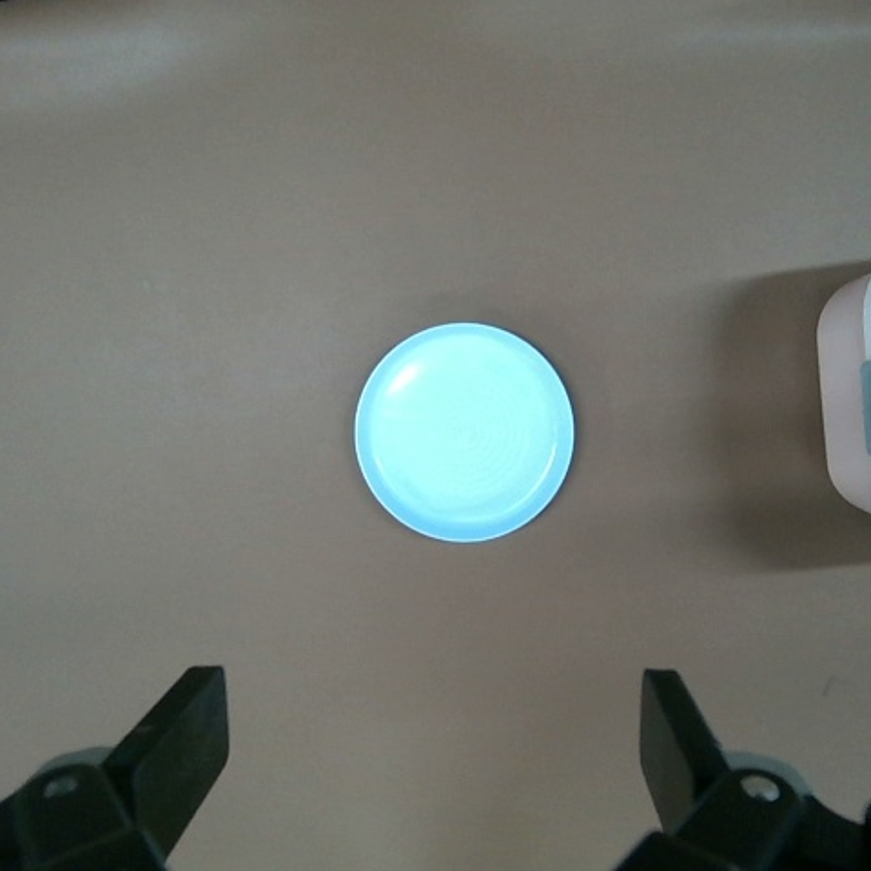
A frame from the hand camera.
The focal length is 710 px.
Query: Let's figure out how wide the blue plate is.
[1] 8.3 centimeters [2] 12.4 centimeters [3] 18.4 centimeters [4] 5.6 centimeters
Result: [3] 18.4 centimeters
